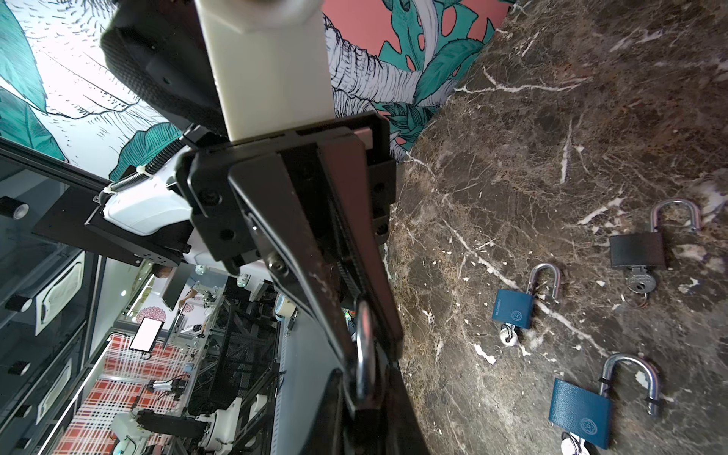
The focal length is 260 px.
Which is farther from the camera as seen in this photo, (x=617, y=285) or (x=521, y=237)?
(x=521, y=237)

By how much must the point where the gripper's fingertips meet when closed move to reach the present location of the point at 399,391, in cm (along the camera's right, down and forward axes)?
(1.1, -1.1, -2.5)

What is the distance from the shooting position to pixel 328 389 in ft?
0.247

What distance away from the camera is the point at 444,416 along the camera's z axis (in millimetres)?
315

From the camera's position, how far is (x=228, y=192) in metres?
0.106

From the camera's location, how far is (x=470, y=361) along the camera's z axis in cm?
31.3

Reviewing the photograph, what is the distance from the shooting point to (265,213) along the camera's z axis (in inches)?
3.44

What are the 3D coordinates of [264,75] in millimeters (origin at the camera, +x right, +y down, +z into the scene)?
(-37, -57, 98)

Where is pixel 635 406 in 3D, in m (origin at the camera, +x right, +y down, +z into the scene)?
(0.211, 0.122, 0.195)

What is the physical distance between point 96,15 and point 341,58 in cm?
44.6

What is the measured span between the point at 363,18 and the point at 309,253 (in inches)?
23.93

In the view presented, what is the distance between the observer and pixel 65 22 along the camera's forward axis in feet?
1.524

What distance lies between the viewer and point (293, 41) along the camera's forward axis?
0.305 feet

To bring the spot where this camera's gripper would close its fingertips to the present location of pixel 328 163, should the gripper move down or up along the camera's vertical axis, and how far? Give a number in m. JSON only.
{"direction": "up", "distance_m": 0.077}

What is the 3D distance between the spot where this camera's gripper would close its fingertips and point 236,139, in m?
0.107

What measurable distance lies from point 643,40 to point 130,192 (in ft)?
1.982

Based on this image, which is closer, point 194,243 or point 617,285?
point 617,285

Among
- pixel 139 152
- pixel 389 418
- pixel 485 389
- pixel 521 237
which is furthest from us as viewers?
pixel 139 152

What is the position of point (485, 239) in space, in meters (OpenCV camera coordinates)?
(0.176, 0.004, 0.358)

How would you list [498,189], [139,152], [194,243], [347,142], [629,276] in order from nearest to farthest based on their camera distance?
1. [347,142]
2. [629,276]
3. [498,189]
4. [194,243]
5. [139,152]

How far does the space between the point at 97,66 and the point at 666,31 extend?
88.6 cm

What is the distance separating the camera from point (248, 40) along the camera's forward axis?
0.087 meters

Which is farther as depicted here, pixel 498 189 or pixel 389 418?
pixel 498 189

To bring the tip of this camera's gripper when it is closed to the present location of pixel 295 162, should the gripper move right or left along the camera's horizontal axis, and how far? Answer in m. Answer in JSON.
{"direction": "left", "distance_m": 0.026}

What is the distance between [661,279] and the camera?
0.208m

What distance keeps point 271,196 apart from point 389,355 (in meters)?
0.063

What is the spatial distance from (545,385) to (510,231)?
0.540 feet
